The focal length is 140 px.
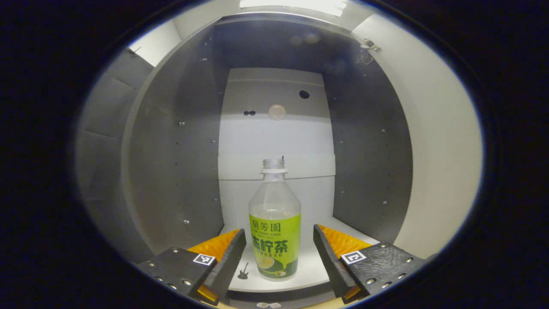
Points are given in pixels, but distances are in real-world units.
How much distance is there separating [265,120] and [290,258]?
40.4 cm

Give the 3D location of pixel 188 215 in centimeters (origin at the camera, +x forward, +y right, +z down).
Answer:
(17.9, -14.4, 11.2)

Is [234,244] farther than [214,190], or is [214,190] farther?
[214,190]

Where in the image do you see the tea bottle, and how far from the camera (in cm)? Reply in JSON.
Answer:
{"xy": [274, 223], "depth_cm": 12.8}

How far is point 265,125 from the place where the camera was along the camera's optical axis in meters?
0.417

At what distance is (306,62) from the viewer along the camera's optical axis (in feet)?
1.269

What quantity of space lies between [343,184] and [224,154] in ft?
1.227

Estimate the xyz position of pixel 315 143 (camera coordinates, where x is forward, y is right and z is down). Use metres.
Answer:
(0.430, 0.134, -0.046)

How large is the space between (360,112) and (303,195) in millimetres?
323

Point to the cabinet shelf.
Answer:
(309, 270)

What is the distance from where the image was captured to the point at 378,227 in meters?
0.200

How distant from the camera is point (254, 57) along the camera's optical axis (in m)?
0.353

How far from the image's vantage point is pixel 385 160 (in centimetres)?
21.8

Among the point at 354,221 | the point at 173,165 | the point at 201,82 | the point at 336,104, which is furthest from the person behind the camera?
the point at 336,104

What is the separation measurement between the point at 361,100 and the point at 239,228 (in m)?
0.551

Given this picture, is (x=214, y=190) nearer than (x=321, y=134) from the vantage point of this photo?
Yes

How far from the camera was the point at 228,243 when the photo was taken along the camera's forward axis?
0.096m

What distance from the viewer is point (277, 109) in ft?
1.403

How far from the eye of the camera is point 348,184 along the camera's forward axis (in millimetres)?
348
